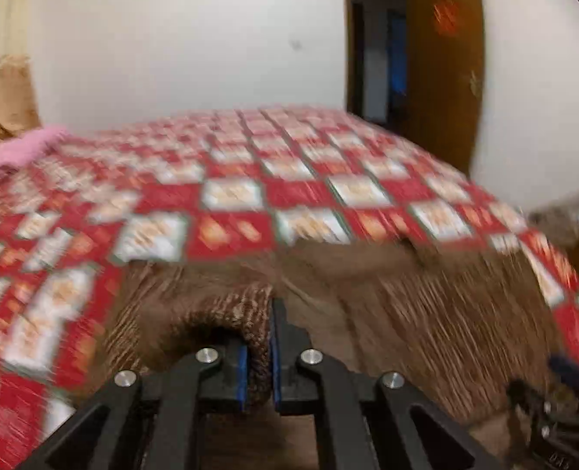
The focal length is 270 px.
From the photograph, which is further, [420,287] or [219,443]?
[420,287]

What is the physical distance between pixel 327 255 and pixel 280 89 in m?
2.022

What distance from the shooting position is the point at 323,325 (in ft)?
0.653

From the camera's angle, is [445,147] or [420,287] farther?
[445,147]

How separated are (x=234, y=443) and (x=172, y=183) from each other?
39.8 centimetres

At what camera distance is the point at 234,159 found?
522mm

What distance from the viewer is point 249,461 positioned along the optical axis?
0.359 feet

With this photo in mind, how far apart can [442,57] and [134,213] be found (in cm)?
258.0

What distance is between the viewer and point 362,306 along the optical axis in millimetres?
215

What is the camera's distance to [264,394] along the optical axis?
9.9 cm

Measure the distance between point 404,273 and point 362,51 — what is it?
415.9 centimetres

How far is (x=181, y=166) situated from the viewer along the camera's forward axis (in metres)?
0.484

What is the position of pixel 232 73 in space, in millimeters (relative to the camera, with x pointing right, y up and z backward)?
(-405, 1233, -1721)

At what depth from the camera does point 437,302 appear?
0.211 metres

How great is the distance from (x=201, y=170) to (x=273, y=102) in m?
1.761

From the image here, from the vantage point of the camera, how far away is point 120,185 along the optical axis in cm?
43.1

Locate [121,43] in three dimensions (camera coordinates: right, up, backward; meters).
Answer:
(-1.165, 1.419, -1.258)

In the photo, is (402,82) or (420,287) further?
(402,82)

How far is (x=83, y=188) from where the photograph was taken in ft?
1.431

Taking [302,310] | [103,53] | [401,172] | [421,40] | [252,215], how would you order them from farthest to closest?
1. [421,40]
2. [103,53]
3. [401,172]
4. [252,215]
5. [302,310]

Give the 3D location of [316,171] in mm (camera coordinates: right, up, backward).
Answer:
(50, 115, -476)

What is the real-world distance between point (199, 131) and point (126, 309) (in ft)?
2.436

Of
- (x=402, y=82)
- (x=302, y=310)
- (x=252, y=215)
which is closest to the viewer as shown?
(x=302, y=310)
